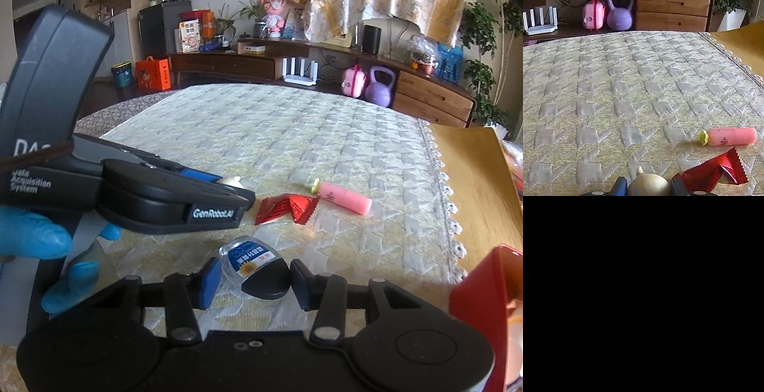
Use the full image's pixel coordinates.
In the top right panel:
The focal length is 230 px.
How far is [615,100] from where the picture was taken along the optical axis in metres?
0.267

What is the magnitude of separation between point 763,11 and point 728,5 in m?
0.300

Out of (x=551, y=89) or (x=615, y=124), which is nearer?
(x=615, y=124)

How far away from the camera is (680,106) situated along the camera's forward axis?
0.866ft

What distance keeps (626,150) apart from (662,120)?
2.25 inches

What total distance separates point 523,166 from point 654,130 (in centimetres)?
13.2

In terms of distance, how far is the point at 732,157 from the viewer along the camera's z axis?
171 mm

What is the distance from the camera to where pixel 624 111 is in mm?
250

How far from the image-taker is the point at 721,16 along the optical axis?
150.0cm

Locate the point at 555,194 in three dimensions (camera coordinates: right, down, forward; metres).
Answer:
(-0.070, 0.073, 0.157)

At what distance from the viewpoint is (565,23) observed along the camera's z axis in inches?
65.57

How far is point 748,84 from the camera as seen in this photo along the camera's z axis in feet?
1.082

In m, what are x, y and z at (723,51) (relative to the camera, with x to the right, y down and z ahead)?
(0.158, -0.096, 0.433)

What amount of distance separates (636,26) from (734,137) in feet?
4.655

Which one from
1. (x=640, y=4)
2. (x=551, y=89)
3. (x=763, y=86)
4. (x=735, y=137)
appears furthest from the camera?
(x=640, y=4)

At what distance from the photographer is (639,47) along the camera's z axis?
41.3 cm

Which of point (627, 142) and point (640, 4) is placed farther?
point (640, 4)
